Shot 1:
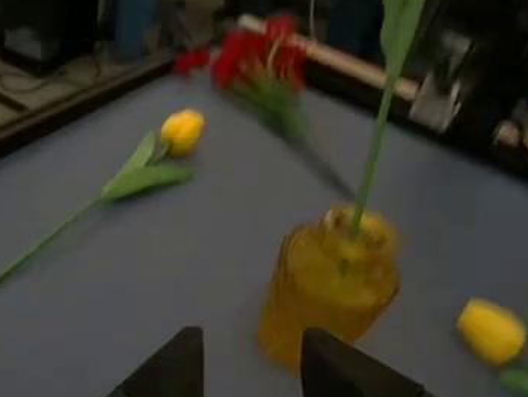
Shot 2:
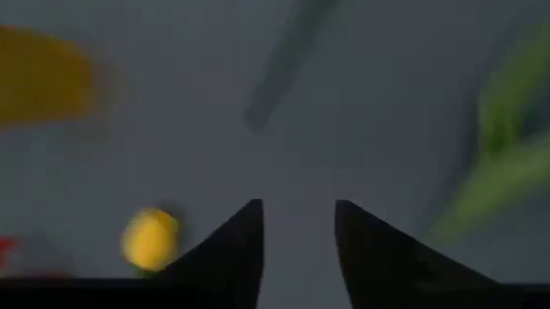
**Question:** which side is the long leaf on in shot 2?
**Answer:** Right

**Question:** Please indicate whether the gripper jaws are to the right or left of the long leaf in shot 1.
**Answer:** Right

